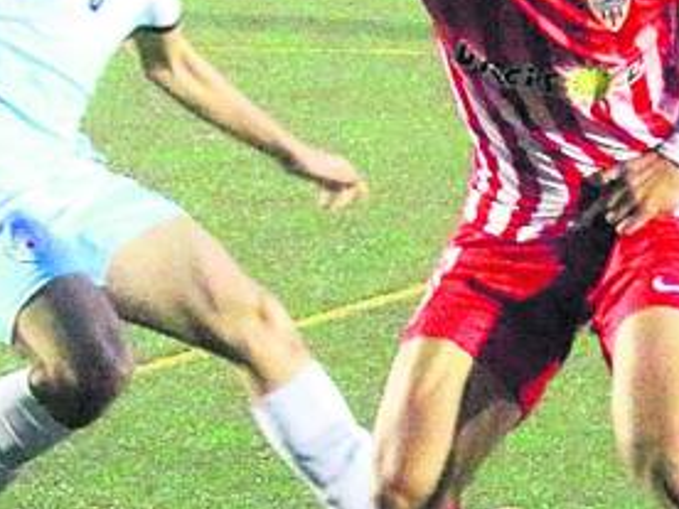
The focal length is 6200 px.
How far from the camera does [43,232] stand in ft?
48.3

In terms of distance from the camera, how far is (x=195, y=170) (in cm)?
2584

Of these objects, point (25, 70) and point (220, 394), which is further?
point (220, 394)

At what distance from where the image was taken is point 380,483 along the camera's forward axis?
12.2 meters

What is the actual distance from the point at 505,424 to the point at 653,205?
62 cm

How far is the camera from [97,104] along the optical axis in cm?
2935

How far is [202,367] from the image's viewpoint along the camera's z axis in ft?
64.3

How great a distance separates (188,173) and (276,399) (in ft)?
37.2

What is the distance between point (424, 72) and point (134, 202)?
16443 millimetres

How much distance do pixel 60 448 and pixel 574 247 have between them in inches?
216

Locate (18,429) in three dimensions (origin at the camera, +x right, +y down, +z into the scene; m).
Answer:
(-0.75, 0.41, 14.44)

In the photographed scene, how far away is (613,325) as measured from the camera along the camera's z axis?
11988 millimetres

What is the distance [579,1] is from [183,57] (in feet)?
12.8

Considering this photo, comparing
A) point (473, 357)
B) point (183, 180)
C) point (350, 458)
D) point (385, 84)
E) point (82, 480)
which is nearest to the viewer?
point (473, 357)

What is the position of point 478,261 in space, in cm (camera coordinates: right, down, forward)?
(28, 1, 1241)

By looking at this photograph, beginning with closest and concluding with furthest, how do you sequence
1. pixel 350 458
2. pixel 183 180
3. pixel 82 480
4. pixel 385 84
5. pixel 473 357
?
pixel 473 357
pixel 350 458
pixel 82 480
pixel 183 180
pixel 385 84

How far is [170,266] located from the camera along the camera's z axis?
577 inches

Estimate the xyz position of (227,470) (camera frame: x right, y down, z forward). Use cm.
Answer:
(-31, 60, 1732)

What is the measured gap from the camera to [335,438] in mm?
14414

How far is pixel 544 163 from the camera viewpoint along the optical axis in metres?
12.3

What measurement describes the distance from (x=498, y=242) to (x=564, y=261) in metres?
0.15

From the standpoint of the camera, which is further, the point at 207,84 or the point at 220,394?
the point at 220,394
